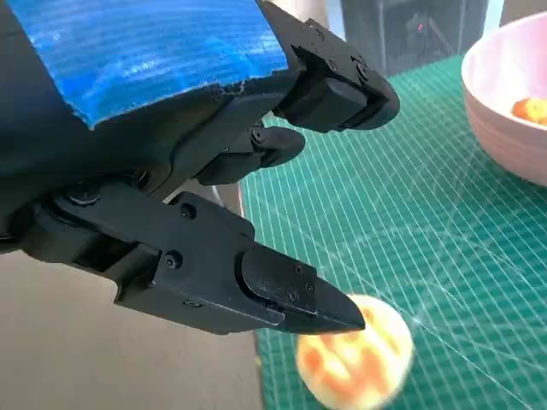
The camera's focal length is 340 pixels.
The picture puts the spot at 90,262 at a depth of 70 mm.
In this image, the depth of the spot at 121,69 is roughly 55 mm.
The spot at 238,389 appears at a camera distance of 252 mm.
A string stretched from the spot at 302,254 to the spot at 90,262 would measure 260 mm.
Along the camera's viewing axis, the spot at 444,377 is 220 mm out.
